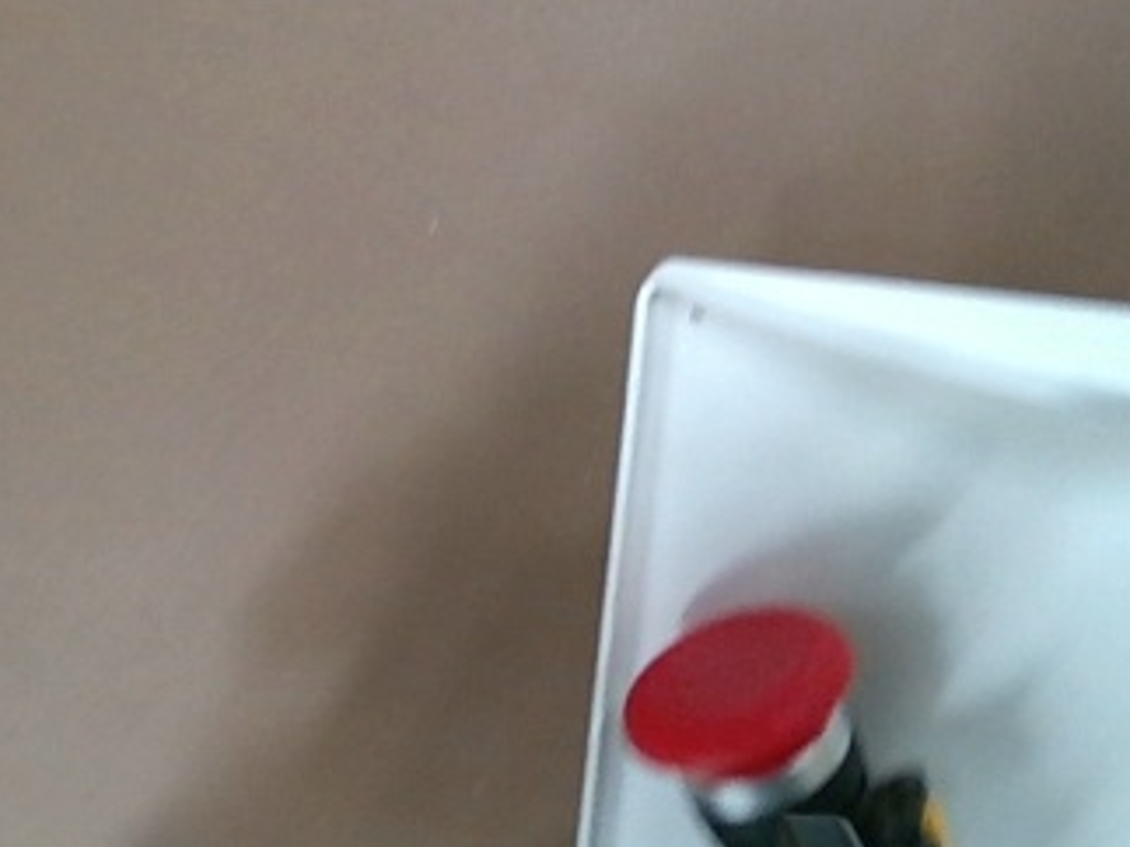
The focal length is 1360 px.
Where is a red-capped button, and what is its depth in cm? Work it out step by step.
Position in the image: (746, 687)
Endpoints: (660, 766), (826, 620)
Span in pixels = √((826 − 660)² + (766 − 620)²) = 221 px
Actual span ≈ 3.6 cm
Distance = focal length × actual span / span in pixels = 1360 × 3.6 / 221 = 22.2 cm
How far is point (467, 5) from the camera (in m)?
0.354
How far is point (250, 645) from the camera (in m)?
0.421
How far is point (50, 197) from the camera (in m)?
0.390
